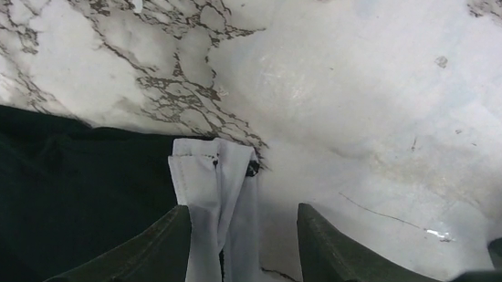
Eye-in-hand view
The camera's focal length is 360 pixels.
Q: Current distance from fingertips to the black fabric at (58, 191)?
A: 88 mm
